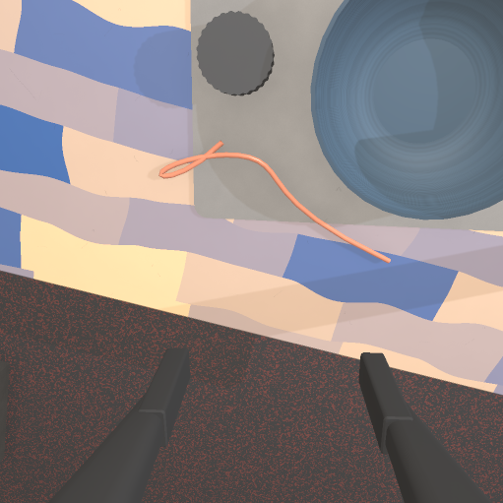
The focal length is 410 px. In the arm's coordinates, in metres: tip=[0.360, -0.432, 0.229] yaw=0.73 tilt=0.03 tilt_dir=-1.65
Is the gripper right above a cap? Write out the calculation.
Cap: at (235, 53)
Where the gripper would land: (281, 209)
Error right in the picture ≈ -0.035 m
Error up in the picture ≈ 0.126 m
Picture right, in the arm's axes = (cos(yaw), sin(yaw)) = (cos(0.73), sin(0.73)) = (0.745, 0.667)
Picture up, in the arm's axes = (-sin(yaw), cos(yaw)) = (-0.667, 0.745)
Move = error right × picture right + error up × picture up = -0.035 × (0.745, 0.667) + 0.126 × (-0.667, 0.745) = (-0.110, 0.071) m
New position = tip + move = (0.360, -0.432) + (-0.110, 0.071) = (0.250, -0.361) m
Distance to move = √((-0.110)² + 0.071²) = 0.131 m
Lined up (within 0.02 m)? 0.131 ≥ 0.02, so no
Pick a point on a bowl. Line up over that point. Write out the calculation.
Bowl: at (448, 87)
Where the gripper would land: (281, 209)
Error right in the picture ≈ 0.131 m
Error up in the picture ≈ 0.101 m
Picture right, in the arm's axes = (cos(yaw), sin(yaw)) = (cos(0.73), sin(0.73)) = (0.745, 0.667)
Picture up, in the arm's axes = (-sin(yaw), cos(yaw)) = (-0.667, 0.745)
Move = error right × picture right + error up × picture up = 0.131 × (0.745, 0.667) + 0.101 × (-0.667, 0.745) = (0.030, 0.163) m
New position = tip + move = (0.360, -0.432) + (0.030, 0.163) = (0.390, -0.269) m
Distance to move = √(0.030² + 0.163²) = 0.166 m
Lined up to begin with (within 0.02 m)? 0.166 ≥ 0.02, so no
